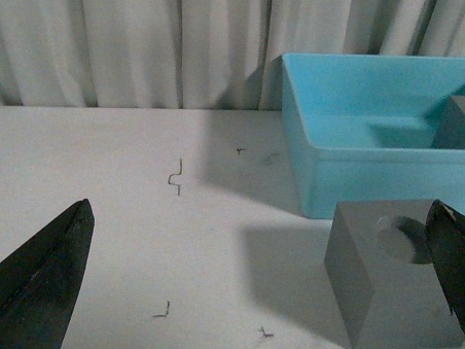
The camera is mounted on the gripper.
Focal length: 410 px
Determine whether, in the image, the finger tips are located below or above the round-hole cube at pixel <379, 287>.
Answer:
Above
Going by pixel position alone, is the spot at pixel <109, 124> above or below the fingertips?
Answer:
Above
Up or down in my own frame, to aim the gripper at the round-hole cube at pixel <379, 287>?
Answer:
Down
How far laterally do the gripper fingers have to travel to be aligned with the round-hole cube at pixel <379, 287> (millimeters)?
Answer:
Right 109mm
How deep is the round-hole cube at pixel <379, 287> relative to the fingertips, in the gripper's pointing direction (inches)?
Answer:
~4.5in
